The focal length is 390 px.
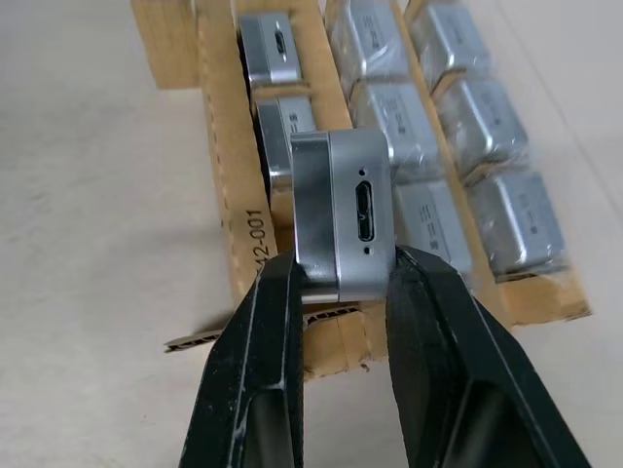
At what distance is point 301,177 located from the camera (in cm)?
9.1

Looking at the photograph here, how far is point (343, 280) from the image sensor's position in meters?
0.089

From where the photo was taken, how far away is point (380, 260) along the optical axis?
0.089 meters

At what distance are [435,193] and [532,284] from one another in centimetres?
5.4

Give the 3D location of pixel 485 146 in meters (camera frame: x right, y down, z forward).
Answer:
(0.080, -0.039, 0.171)

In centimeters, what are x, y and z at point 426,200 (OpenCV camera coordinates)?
(5.1, -1.4, 16.2)

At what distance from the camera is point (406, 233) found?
15.0 centimetres

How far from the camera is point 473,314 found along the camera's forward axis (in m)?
0.065

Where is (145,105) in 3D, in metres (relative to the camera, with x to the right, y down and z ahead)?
(-0.086, -0.068, 0.204)

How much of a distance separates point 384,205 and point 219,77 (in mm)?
113

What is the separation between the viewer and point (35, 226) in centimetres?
17.7

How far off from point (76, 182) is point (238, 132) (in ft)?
0.298

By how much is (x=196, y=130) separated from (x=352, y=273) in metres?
0.149

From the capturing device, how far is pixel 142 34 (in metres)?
0.174

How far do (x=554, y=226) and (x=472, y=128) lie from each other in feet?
0.186

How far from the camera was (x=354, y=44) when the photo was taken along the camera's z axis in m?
0.175

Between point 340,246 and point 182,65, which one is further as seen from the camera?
point 182,65

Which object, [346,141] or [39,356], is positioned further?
[39,356]

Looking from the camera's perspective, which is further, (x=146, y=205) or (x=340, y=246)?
(x=146, y=205)

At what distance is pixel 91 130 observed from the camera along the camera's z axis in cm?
19.6
